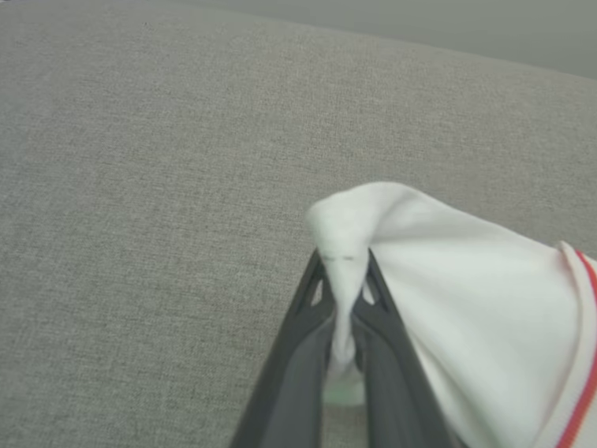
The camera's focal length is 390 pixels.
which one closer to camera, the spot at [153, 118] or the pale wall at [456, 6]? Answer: The spot at [153, 118]
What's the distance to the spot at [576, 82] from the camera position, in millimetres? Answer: Around 341 mm
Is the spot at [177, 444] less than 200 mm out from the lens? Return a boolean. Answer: True
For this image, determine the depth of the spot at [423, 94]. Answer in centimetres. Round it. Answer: Around 28 cm
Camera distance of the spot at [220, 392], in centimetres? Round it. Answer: Around 15 cm
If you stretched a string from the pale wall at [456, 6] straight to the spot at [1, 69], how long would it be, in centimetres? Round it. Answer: Around 53 cm
